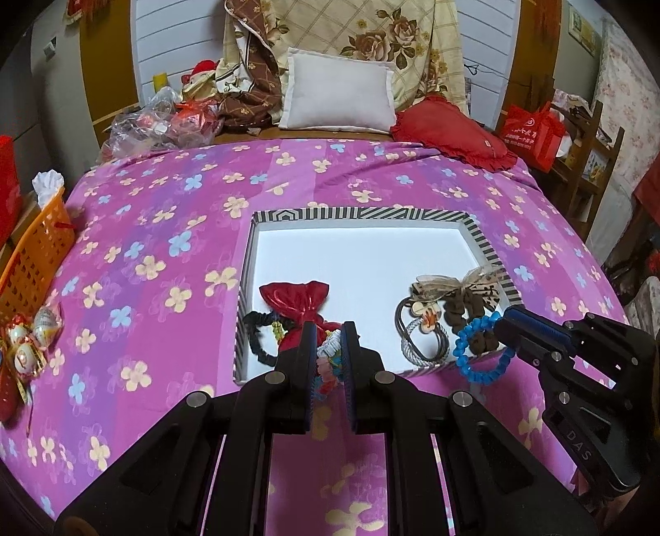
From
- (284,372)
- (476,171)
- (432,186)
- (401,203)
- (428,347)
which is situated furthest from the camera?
(476,171)

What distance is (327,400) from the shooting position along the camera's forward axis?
215 mm

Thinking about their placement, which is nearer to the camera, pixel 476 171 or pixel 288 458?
pixel 288 458

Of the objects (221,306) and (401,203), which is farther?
(401,203)

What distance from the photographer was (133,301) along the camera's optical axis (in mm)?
265

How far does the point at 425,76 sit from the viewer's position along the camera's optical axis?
28.94 inches

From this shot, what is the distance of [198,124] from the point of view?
2.129 ft

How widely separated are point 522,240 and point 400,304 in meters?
0.34

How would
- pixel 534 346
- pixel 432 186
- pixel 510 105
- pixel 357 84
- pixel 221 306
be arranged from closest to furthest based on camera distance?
pixel 534 346 → pixel 221 306 → pixel 432 186 → pixel 357 84 → pixel 510 105

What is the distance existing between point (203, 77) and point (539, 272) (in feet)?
3.81

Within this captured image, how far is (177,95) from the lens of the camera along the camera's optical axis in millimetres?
648

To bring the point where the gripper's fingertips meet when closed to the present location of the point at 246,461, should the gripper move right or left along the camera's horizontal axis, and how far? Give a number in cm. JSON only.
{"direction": "left", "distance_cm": 1.9}

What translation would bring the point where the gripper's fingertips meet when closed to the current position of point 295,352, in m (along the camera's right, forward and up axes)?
(-0.012, -0.035, 0.002)

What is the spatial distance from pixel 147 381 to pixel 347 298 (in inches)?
9.83

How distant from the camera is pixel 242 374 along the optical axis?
209mm

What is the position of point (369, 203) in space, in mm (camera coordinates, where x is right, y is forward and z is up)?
(74, 421, 114)

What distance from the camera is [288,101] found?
0.73 meters

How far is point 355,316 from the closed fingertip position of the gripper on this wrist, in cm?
14.9

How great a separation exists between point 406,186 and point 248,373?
0.43 metres

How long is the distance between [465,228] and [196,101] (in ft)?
3.08

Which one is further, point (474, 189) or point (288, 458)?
point (474, 189)

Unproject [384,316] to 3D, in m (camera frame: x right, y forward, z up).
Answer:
(0.065, 0.276, -0.052)

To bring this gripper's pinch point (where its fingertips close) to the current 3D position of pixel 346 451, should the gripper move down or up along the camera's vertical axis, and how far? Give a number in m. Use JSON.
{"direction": "down", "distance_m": 0.125}

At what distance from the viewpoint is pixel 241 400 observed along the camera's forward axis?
0.220ft

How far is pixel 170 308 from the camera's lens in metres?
0.27

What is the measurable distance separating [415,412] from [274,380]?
46mm

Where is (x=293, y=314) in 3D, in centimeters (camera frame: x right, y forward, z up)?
(-3.2, 24.3, -4.3)
